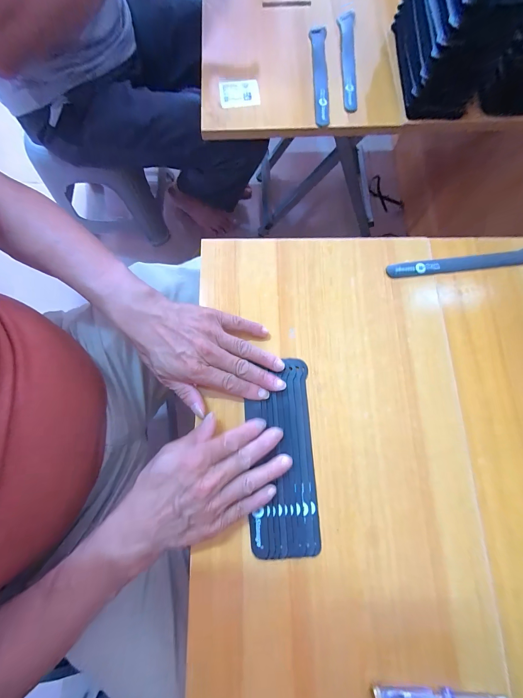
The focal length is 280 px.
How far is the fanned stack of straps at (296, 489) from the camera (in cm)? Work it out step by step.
Endpoints: (286, 359), (303, 558)
True size ≈ 21.7 cm
Apparent size = √((303 − 286)² + (558 − 359)²) = 200 px
Depth = focal length × true size / apparent size = 280 × 21.7 / 200 = 30.4 cm
